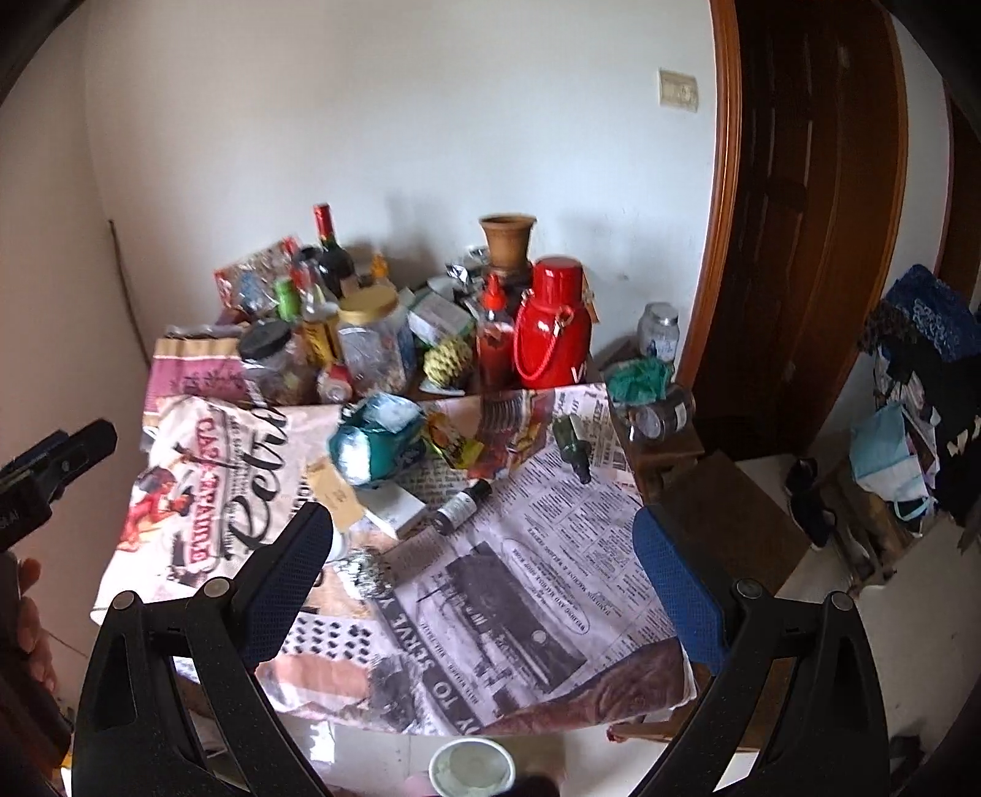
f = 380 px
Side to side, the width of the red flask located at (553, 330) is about 101 millimeters.
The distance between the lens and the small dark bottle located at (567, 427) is 460 millimeters.
